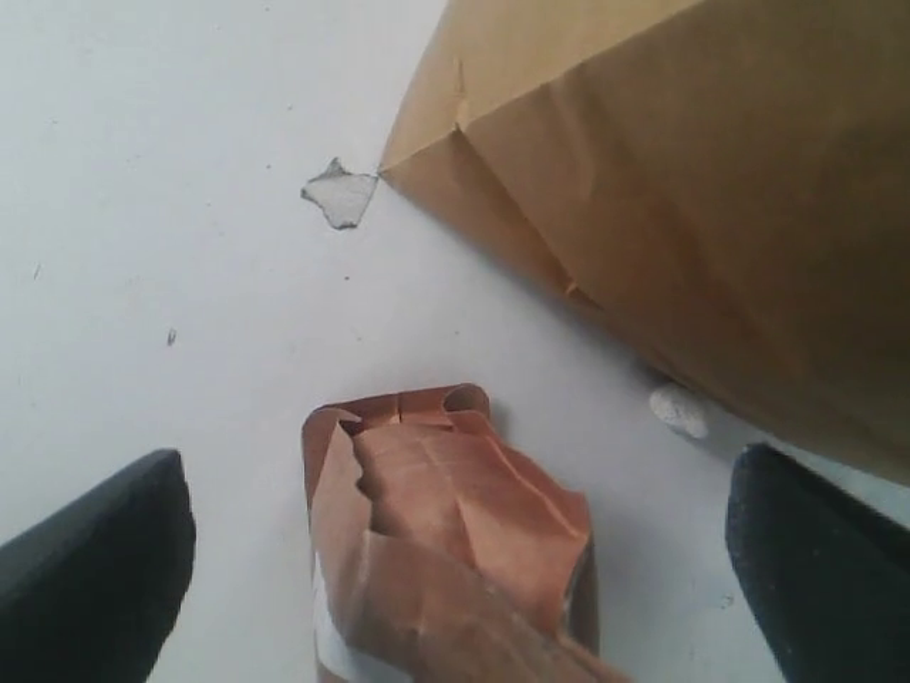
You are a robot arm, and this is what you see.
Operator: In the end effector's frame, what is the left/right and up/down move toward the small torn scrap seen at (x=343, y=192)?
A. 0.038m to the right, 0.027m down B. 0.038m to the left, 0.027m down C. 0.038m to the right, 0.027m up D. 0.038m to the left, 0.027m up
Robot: D
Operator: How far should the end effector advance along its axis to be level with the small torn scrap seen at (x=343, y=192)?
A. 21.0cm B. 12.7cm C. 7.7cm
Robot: B
